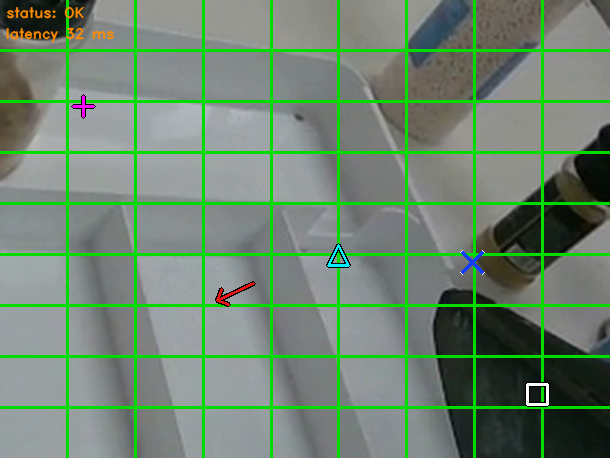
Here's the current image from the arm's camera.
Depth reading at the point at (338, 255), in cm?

around 44.2 cm

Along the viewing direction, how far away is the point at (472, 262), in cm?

around 51.0 cm

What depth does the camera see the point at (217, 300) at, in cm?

around 38.4 cm

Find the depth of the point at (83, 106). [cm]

around 41.1 cm

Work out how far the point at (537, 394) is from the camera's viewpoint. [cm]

around 10.9 cm

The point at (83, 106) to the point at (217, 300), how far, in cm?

around 11.7 cm

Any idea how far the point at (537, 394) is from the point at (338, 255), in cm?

around 33.4 cm

